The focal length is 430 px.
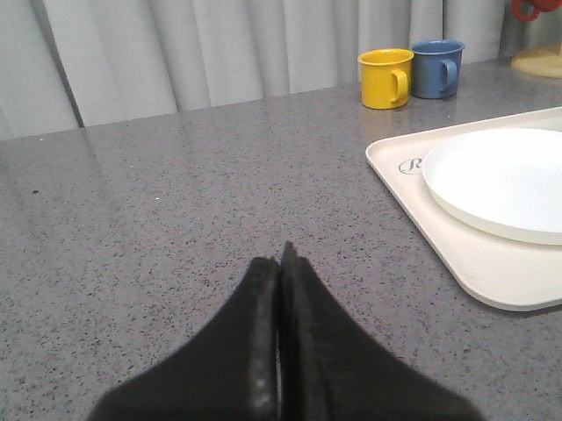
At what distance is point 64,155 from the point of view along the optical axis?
616mm

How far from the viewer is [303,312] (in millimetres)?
88

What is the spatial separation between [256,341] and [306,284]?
0.03 metres

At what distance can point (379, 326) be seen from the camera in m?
0.29

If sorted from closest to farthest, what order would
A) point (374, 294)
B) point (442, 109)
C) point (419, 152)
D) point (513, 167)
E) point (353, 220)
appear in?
point (374, 294), point (353, 220), point (513, 167), point (419, 152), point (442, 109)

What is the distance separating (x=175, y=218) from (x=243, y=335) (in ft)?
1.23

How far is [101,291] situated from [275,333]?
0.31 meters

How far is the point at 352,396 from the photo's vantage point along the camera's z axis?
0.202 ft

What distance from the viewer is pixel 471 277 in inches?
12.49

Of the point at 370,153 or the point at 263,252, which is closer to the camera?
the point at 263,252

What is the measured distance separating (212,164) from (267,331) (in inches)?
18.36

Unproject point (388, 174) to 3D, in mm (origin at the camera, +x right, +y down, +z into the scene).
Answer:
(114, -17, 459)

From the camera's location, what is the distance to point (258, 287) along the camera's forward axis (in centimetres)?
10.0

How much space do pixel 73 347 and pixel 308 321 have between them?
0.28m

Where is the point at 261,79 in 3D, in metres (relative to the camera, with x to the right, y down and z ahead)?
(-0.035, -0.189, 0.728)

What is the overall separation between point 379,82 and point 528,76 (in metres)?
0.25

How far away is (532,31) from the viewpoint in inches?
30.17

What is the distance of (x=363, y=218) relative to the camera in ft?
1.31

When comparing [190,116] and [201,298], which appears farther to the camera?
[190,116]

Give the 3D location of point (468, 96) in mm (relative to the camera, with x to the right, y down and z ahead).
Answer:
(271, -137, 629)

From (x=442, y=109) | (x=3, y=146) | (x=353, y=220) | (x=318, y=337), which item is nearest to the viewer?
(x=318, y=337)

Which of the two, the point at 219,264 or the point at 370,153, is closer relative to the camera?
the point at 219,264

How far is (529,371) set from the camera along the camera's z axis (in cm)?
25.0
